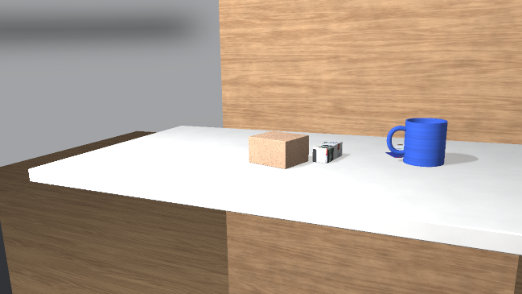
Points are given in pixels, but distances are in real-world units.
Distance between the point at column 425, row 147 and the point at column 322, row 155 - 20.2 cm
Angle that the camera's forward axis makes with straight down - 78°
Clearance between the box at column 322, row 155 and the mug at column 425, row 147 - 10.1 cm
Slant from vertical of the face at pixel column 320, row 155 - 0°
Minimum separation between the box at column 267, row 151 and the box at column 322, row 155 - 0.9 cm
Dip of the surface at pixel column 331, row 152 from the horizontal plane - 89°
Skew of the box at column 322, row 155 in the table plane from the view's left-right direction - 58°
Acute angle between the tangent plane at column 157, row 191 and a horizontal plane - 89°
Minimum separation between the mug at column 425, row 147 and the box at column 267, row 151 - 16.0 cm
